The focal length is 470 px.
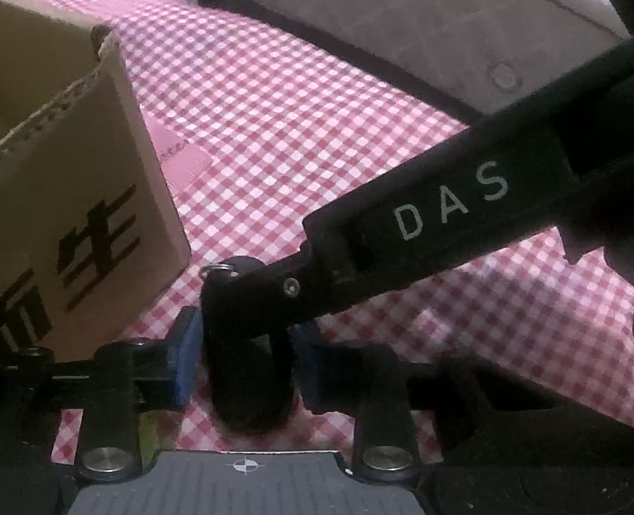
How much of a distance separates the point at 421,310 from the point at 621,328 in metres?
0.093

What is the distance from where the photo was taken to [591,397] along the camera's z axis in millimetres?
160

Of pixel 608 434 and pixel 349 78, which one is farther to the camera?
pixel 349 78

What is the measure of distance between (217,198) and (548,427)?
0.563 feet

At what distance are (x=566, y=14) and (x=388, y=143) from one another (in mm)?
277

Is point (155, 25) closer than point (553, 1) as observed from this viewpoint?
Yes

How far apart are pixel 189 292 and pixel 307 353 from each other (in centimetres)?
8.7

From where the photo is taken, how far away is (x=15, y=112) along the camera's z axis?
0.213 m

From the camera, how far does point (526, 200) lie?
6.6cm

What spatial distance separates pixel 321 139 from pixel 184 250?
89 mm

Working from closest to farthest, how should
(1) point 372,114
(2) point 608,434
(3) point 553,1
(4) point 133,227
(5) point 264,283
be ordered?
1. (2) point 608,434
2. (5) point 264,283
3. (4) point 133,227
4. (1) point 372,114
5. (3) point 553,1

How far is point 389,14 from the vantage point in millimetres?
503

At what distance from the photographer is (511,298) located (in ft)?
0.608

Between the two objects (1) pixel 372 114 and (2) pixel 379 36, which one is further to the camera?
(2) pixel 379 36

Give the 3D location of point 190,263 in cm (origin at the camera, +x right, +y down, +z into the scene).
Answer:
(-5.3, 0.3, 19.3)

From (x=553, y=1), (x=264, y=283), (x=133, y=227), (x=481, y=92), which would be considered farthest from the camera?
(x=481, y=92)

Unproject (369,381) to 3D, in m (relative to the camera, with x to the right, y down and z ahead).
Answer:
(0.011, 0.025, 0.093)

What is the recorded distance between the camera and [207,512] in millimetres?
52

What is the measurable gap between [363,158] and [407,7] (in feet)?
1.160

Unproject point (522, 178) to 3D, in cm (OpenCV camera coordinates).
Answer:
(3.1, -1.1, 6.6)

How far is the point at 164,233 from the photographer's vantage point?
16.3 cm

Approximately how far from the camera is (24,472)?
0.051m

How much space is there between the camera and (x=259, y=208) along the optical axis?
207 millimetres
